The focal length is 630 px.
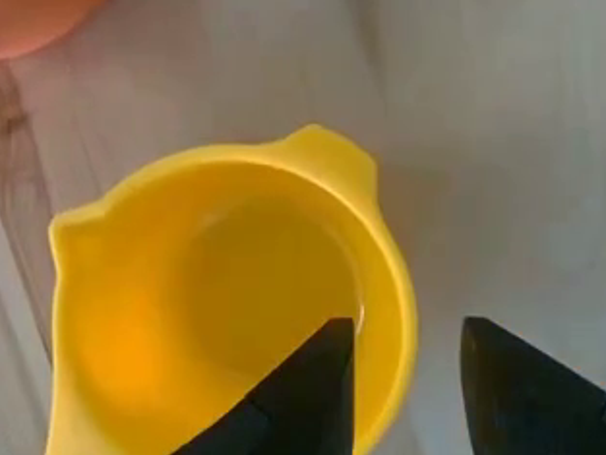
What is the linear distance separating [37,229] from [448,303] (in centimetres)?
10.9

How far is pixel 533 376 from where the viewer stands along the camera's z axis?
7.9 centimetres

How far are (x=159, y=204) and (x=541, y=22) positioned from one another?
102mm

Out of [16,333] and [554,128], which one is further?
[16,333]

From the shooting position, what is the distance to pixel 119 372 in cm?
14.4

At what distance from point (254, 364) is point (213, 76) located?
0.244 ft

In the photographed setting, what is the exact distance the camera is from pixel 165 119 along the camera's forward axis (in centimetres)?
16.5

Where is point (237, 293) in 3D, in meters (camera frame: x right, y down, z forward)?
(-0.016, 0.017, 0.161)

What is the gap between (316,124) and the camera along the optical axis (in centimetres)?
16.0

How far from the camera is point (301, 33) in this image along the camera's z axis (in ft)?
0.521

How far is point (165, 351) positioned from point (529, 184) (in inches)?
3.90

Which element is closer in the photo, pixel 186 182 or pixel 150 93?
pixel 186 182

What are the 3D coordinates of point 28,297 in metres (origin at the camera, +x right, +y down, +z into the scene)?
(-0.072, 0.019, 0.172)

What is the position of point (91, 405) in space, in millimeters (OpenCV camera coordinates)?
(-44, 38, 136)

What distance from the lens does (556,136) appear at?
0.500 feet

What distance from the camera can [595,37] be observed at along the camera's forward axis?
5.90 inches

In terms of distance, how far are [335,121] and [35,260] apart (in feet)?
0.286

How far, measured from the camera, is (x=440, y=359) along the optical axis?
160mm

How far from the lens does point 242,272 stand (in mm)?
161

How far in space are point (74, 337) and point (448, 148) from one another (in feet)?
0.318
